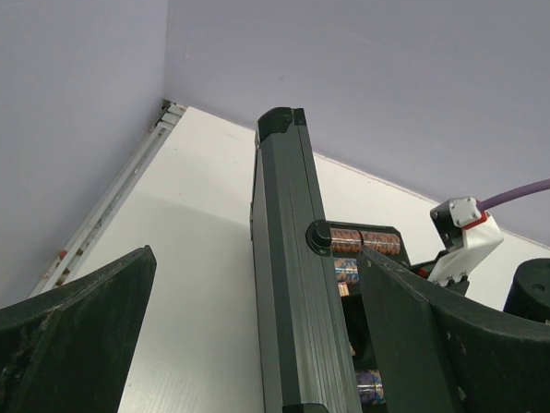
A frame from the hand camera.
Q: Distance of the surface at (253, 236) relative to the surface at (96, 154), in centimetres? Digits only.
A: 26.2
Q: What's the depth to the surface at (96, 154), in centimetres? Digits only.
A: 52.6
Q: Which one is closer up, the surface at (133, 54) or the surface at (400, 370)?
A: surface at (400, 370)
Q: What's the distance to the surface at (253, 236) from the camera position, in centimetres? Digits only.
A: 50.2
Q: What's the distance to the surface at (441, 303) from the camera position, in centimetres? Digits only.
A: 8.7
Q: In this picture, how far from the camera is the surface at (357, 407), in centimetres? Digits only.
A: 21.7
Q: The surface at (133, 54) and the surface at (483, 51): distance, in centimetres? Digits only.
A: 52.2
